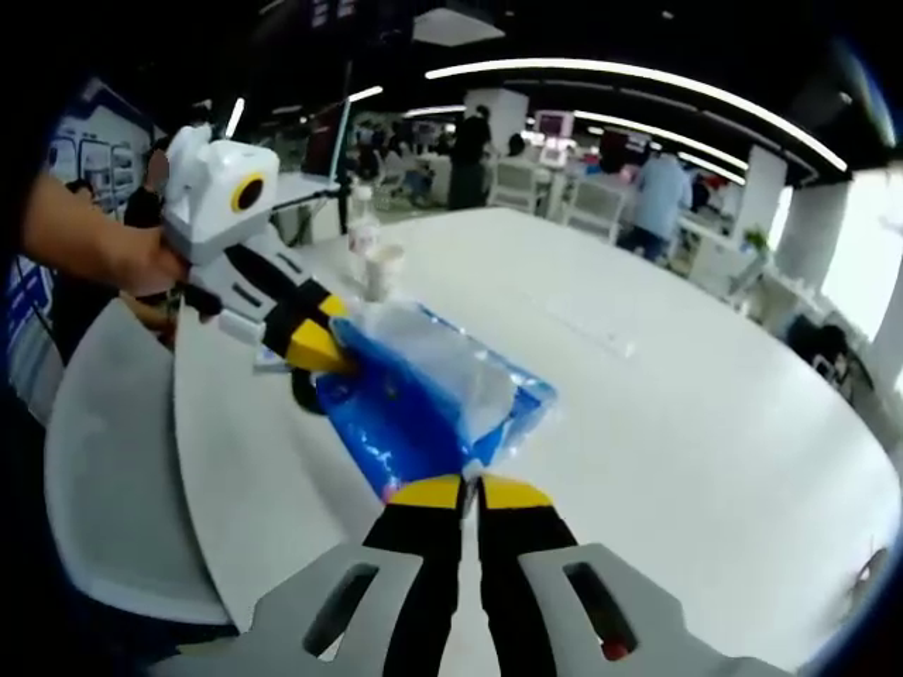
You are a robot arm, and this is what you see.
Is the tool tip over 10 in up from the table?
No.
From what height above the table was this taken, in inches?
10 in.
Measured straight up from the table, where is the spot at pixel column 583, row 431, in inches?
0 in.
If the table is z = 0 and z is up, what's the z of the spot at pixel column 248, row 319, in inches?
7 in.
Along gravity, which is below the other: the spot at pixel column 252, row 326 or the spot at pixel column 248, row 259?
The spot at pixel column 252, row 326.
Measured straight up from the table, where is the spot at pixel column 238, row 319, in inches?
7 in.
